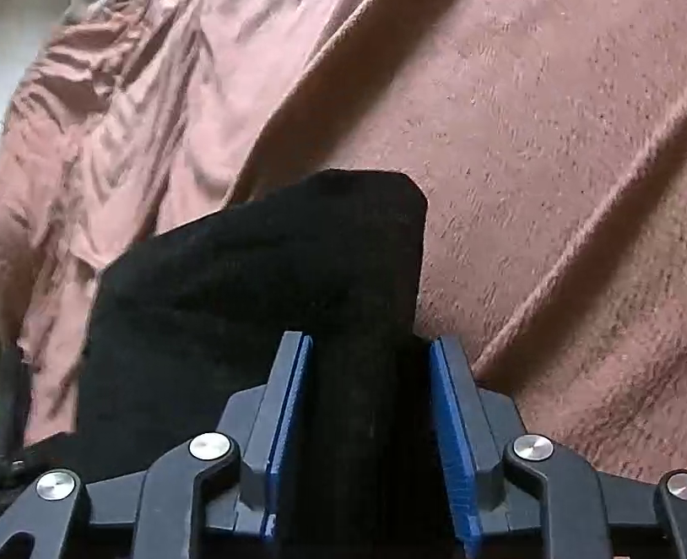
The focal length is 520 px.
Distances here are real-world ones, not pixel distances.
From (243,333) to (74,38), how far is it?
0.979 metres

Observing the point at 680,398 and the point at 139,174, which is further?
the point at 139,174

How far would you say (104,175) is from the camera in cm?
55.0

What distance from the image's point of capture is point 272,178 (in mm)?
256

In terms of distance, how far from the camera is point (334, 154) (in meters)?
0.225

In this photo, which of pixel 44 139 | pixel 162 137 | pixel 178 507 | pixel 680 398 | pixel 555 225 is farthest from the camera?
pixel 44 139

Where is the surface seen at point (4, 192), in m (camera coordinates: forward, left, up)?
(0.738, 0.556, 0.126)

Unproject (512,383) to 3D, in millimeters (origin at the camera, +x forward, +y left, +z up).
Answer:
(127, -42, -27)

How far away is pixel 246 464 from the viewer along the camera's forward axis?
7.9 centimetres

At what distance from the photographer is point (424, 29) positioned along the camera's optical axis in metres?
0.208

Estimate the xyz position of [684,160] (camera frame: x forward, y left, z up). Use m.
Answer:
(0.109, -0.083, 0.027)

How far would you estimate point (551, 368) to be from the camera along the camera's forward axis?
12.1cm

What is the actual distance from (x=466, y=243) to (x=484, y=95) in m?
0.054

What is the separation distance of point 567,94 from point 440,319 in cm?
7.7

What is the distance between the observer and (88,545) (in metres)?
0.064

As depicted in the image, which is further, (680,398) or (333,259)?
(333,259)

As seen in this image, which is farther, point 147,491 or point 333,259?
point 333,259

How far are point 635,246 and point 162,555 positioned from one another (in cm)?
11.5

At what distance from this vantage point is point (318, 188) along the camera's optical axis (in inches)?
5.70

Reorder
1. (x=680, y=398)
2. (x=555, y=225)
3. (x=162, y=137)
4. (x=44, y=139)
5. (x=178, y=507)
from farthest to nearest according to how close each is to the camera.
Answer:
1. (x=44, y=139)
2. (x=162, y=137)
3. (x=555, y=225)
4. (x=680, y=398)
5. (x=178, y=507)

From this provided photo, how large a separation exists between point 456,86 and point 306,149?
0.085 m

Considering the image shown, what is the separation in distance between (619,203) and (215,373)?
0.377 ft

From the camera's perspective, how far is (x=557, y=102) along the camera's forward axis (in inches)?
5.69
